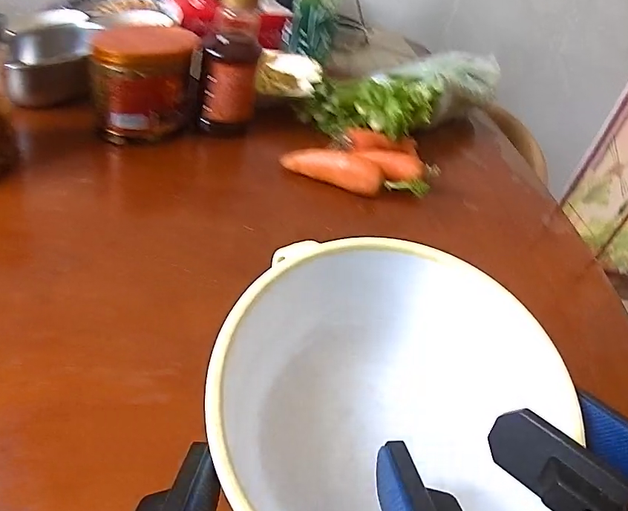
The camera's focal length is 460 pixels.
Tell me how far it is between the point at (x=30, y=318) and the point at (x=102, y=483).
A. 11.8 cm
B. 1.4 cm
C. 2.9 cm
D. 5.8 cm
=> A
distance the point at (x=33, y=175) and the point at (x=88, y=294)
A. 26.6 cm
B. 15.9 cm
C. 44.3 cm
D. 73.8 cm
=> B
ok so the point at (x=88, y=294) and the point at (x=161, y=59), which one is further away from the camera in this shot
A. the point at (x=161, y=59)
B. the point at (x=88, y=294)
=> A
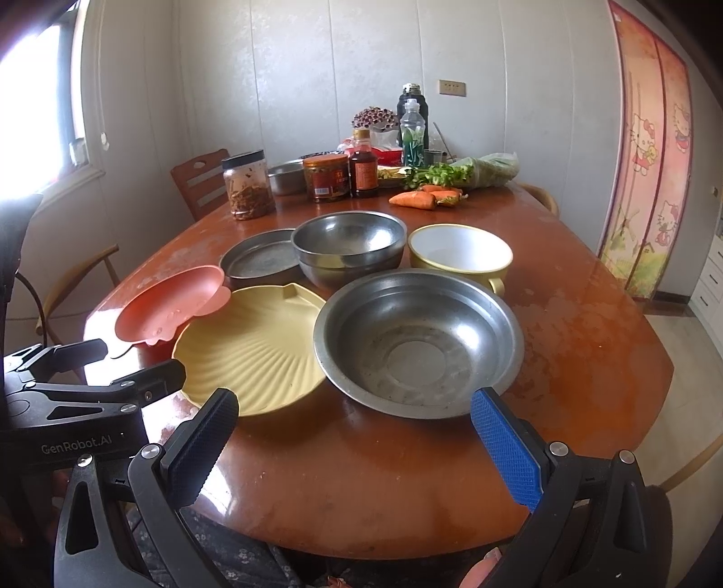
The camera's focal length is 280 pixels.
Tell me how far it is between the point at (x=360, y=485) and the point at (x=361, y=481). In cm, please.
=> 0.3 cm
distance the point at (x=268, y=299) and the point at (x=284, y=185)
A. 10.8 cm
B. 5.1 cm
C. 47.4 cm
D. 22.6 cm
=> C
ok so the point at (x=284, y=185) and the point at (x=360, y=485), which one is further away from the camera in this shot
A. the point at (x=284, y=185)
B. the point at (x=360, y=485)
=> A
